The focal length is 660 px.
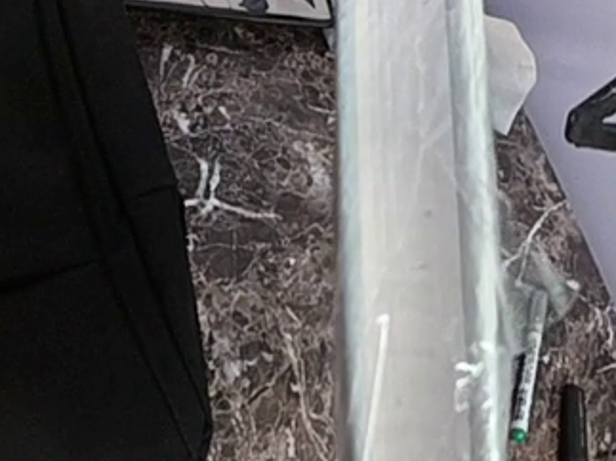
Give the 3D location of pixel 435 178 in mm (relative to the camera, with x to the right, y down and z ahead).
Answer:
(15, -6, 76)

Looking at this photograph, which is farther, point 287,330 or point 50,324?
point 287,330

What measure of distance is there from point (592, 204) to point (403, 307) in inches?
26.43

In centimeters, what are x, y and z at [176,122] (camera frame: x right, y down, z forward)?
(-7.4, -5.9, 35.5)

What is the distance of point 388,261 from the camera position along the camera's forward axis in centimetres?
7.7

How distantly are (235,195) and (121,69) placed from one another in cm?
10.9

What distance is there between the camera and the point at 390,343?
75 millimetres

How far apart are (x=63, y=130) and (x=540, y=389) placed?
396 mm

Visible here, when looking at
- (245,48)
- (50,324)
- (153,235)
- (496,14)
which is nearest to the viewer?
(50,324)

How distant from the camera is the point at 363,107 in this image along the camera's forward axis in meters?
0.08

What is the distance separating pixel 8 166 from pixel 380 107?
199 millimetres

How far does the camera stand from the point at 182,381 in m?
0.26

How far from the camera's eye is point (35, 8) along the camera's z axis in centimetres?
25.1

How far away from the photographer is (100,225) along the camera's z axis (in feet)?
0.85

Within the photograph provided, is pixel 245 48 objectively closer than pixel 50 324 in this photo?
No

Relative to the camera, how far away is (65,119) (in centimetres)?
25.6

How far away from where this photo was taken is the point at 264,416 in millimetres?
328

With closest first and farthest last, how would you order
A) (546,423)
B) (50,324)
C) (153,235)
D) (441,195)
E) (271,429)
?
(441,195), (50,324), (153,235), (271,429), (546,423)

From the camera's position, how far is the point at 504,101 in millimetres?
494

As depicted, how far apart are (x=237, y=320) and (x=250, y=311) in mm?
10

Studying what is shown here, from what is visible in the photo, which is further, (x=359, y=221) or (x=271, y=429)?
(x=271, y=429)

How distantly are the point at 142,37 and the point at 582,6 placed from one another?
486mm

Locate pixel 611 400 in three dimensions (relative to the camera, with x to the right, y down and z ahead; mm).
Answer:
(274, 160, 542)
